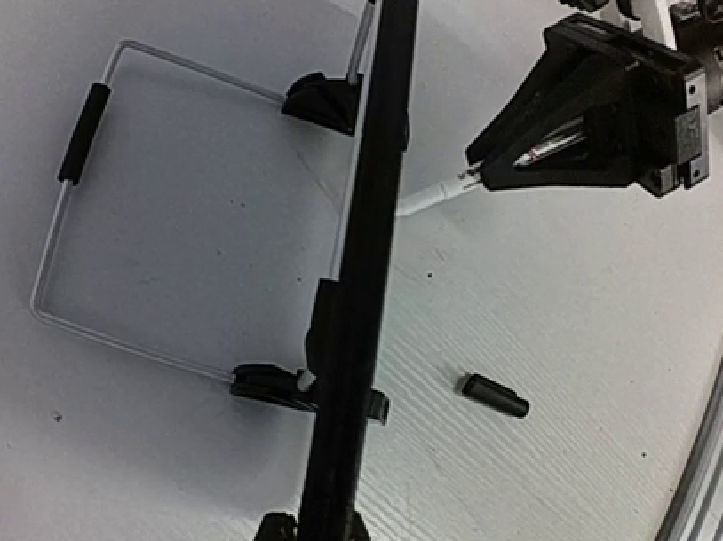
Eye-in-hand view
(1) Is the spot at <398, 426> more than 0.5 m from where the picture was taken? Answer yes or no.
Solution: No
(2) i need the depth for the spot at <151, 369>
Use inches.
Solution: Around 10.2 in
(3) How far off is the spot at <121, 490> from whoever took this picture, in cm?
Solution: Around 23.8 cm
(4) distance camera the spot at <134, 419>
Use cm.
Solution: Around 25.0 cm
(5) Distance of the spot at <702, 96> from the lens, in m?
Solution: Around 0.240 m
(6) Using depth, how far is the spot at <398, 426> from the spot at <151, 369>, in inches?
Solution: Around 5.0 in
